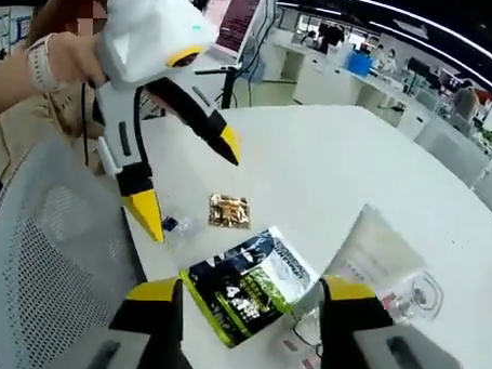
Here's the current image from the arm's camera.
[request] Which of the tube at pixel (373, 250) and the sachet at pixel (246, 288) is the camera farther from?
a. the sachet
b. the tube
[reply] a
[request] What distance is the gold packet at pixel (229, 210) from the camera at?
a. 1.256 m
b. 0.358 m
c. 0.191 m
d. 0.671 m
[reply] b
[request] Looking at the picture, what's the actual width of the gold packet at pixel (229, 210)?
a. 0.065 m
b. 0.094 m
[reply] a
